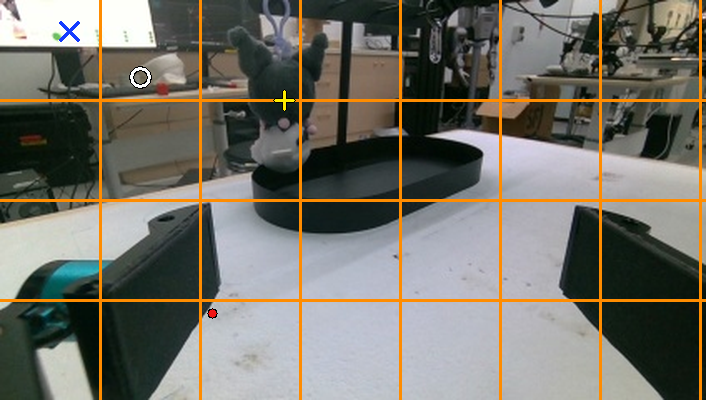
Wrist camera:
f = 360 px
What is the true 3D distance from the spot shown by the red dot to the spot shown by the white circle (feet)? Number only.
5.9
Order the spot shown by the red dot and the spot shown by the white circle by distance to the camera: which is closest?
spot shown by the red dot
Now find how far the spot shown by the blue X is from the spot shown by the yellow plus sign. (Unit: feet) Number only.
4.8
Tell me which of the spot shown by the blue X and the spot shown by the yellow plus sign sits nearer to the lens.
spot shown by the yellow plus sign
